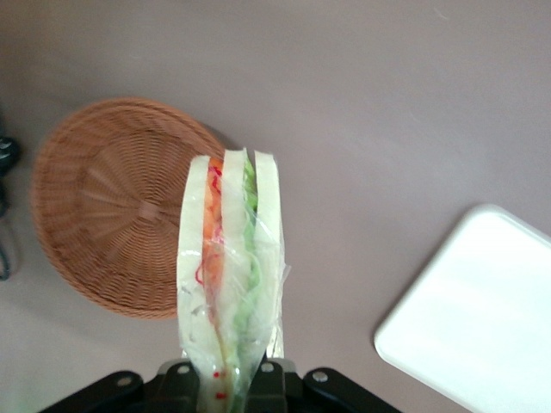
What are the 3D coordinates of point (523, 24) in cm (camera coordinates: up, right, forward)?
(21.7, 28.6, 38.8)

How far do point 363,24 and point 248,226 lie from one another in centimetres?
37.6

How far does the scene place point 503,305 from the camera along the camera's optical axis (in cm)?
46.6

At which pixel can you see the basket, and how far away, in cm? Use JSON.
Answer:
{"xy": [108, 207], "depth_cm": 47.3}

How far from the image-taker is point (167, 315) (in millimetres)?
458

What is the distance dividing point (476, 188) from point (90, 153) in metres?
0.521

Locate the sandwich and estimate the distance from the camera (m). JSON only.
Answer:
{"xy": [231, 271], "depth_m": 0.125}

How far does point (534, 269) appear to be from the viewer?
45.1 centimetres

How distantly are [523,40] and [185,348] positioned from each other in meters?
0.491

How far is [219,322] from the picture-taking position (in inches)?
4.66

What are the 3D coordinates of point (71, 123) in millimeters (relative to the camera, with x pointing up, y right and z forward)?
(109, -258, 413)

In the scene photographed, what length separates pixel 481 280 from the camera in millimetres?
460

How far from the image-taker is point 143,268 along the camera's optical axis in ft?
1.606

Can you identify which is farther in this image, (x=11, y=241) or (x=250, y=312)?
(x=11, y=241)

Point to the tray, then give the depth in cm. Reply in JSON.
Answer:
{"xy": [482, 318], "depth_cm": 47.3}

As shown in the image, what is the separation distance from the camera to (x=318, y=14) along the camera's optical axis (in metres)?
0.406

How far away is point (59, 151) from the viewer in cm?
43.2

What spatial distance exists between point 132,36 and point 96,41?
50 mm

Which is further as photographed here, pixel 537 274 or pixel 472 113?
pixel 537 274
